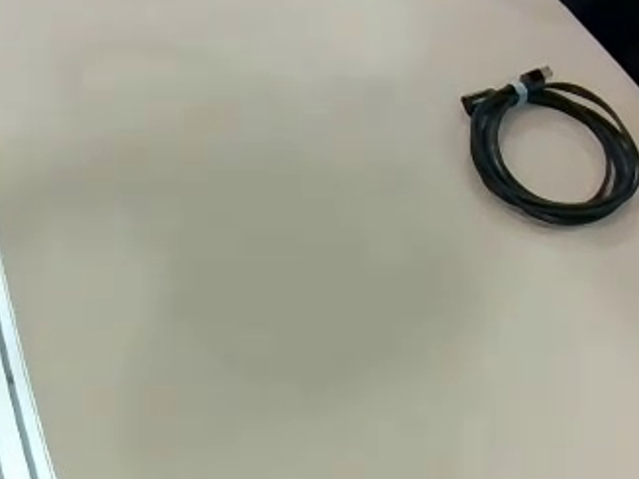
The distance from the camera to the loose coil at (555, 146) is 58.7 cm.
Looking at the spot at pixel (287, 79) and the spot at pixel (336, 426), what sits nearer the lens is the spot at pixel (336, 426).
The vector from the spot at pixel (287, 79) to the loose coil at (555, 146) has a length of 23.9 cm.
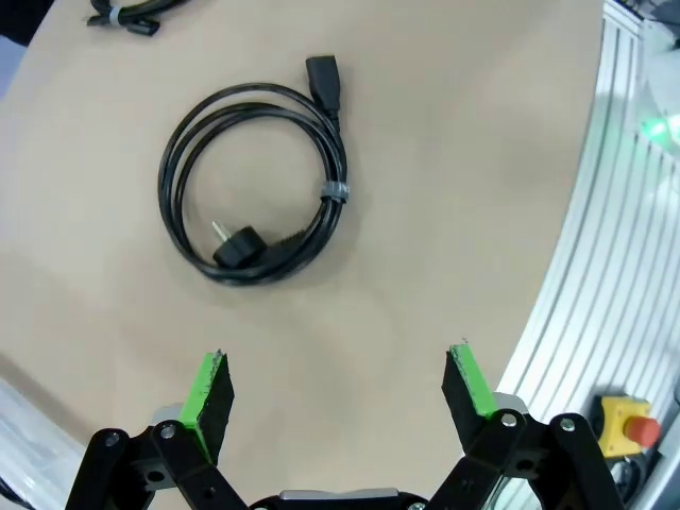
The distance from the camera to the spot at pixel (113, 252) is 29.5 cm.
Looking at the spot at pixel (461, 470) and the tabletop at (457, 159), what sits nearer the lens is the spot at pixel (461, 470).
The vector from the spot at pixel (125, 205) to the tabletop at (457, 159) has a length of 27.7 cm.
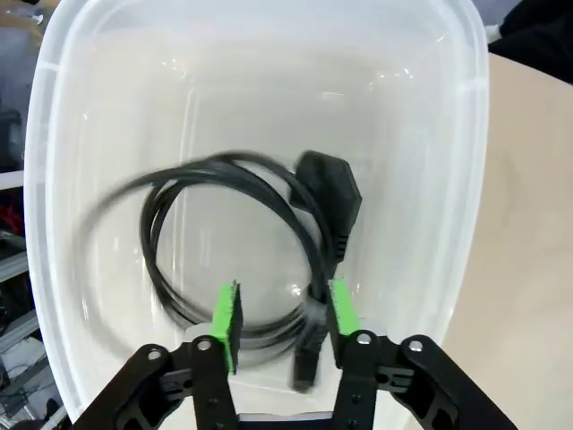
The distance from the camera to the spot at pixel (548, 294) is 21.9 cm.
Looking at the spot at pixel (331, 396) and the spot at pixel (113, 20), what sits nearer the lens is the spot at pixel (113, 20).
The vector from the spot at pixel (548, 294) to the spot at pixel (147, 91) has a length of 37.4 cm.
